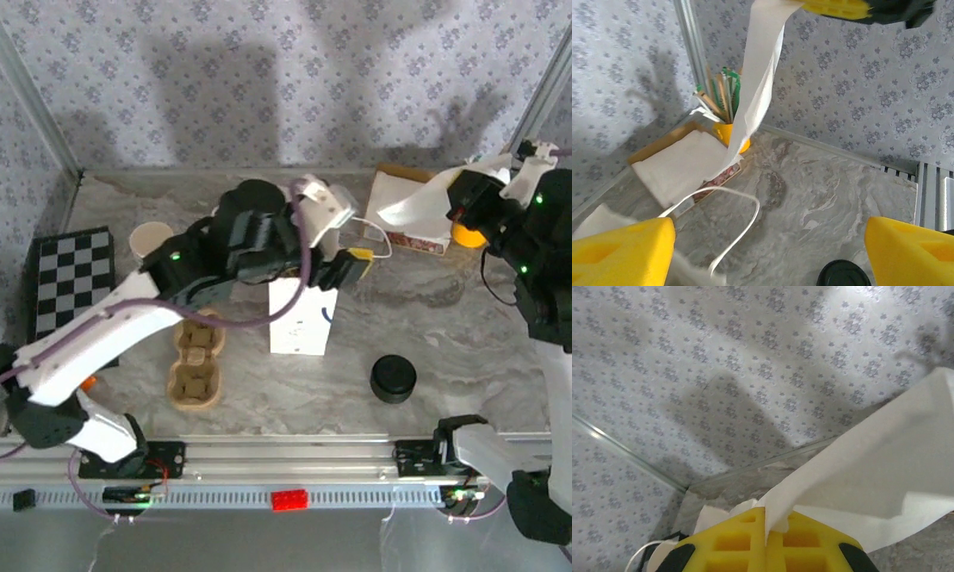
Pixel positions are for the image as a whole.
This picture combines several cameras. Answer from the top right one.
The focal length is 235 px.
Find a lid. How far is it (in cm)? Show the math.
Position in the image: (843, 275)
Edges: (820, 272), (864, 272)
Size in the image = 864 − 820 = 44 px
Actual size ≈ 7.5 cm
Distance = focal length × actual size ÷ size in the image = 235 × 7.5 ÷ 44 = 40.1 cm
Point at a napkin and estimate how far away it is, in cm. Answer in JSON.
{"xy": [763, 77], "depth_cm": 16.6}
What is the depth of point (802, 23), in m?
0.559
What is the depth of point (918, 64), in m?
0.499
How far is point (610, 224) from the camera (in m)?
0.226
